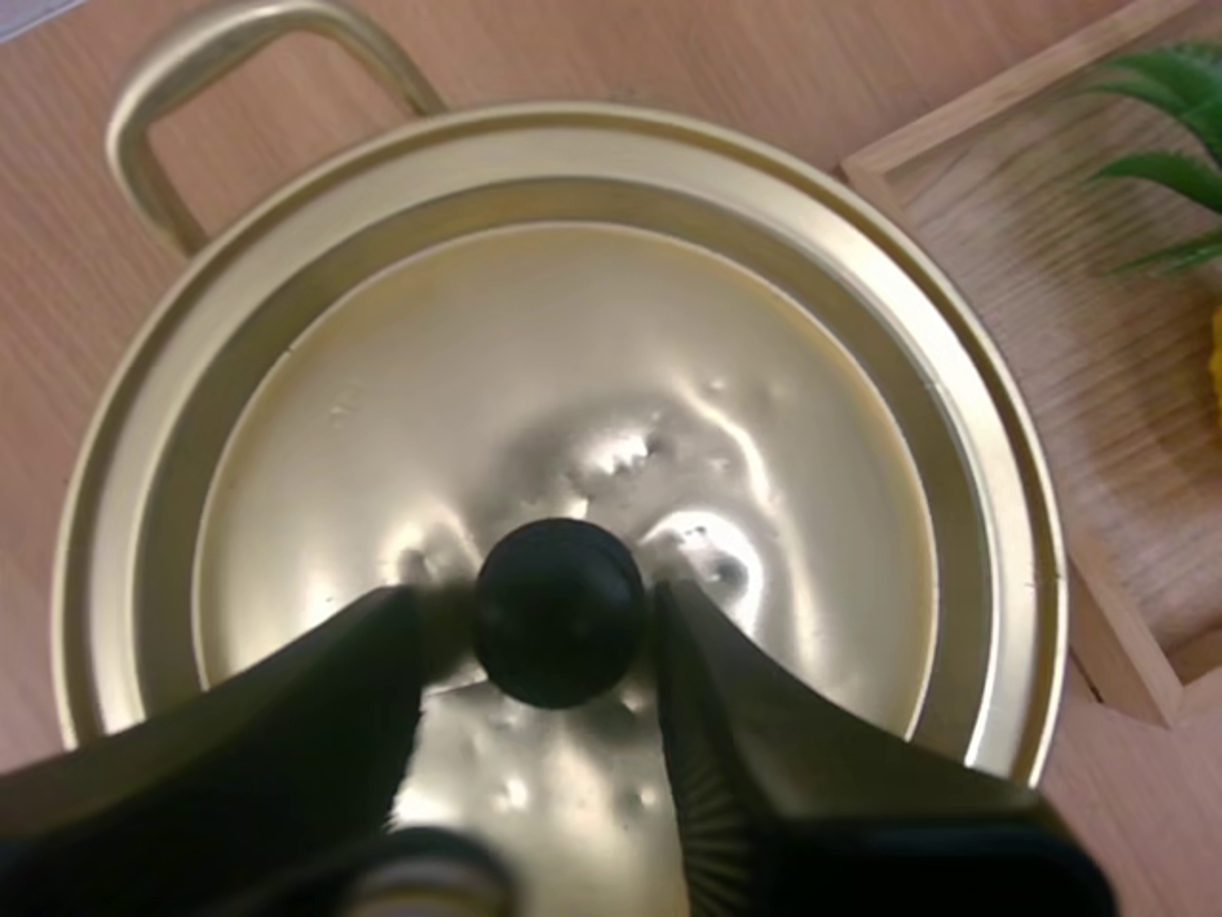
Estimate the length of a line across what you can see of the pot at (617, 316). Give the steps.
Real size ≈ 15.3 cm
Opposite edges: (120, 368), (1022, 406)
Size in pixels = √((1022 − 120)² + (406 − 368)²) = 903 px
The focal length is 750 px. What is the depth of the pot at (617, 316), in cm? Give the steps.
Depth = focal length × real size / size in pixels = 750 × 15.3 / 903 = 12.7 cm
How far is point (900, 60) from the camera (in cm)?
21.1
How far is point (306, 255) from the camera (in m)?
0.128
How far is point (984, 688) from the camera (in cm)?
12.6
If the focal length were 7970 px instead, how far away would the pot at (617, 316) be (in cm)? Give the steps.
Depth = focal length × real size / size in pixels = 7970 × 15.3 / 903 = 135.0 cm
